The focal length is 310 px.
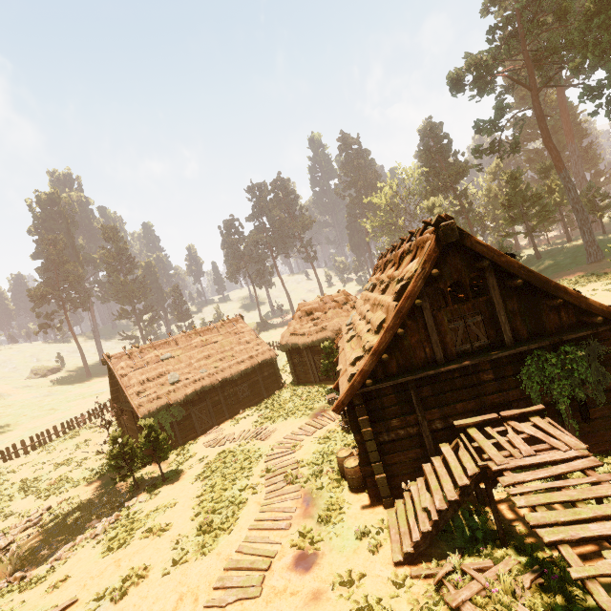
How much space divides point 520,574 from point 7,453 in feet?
117

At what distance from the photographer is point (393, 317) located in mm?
9141

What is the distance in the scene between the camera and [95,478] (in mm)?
21547

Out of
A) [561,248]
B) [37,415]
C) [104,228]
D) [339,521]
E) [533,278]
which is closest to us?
[533,278]

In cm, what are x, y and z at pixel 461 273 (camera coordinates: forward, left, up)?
(939, -480, 98)

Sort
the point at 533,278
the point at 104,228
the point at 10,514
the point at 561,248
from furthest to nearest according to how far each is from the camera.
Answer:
the point at 104,228
the point at 561,248
the point at 10,514
the point at 533,278

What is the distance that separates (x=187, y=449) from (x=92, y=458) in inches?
401

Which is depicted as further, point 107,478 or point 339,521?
point 107,478

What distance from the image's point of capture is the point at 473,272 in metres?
9.35

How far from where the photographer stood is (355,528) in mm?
9023

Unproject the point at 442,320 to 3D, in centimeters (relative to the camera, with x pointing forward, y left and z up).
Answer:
(954, -428, -46)

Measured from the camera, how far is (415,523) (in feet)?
25.5

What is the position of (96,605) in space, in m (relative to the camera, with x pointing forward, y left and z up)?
(8.98, 6.13, -8.82)

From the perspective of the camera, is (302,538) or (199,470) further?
(199,470)

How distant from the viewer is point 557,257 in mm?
34469

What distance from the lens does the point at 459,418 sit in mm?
9344

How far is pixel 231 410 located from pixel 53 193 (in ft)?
257

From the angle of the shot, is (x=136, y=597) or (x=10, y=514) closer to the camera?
(x=136, y=597)

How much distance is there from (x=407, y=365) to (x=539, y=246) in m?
52.7

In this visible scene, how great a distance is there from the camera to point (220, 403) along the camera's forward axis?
25016 mm

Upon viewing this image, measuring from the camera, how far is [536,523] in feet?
16.9

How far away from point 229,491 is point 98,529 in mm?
6355

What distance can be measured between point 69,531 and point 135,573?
10916mm
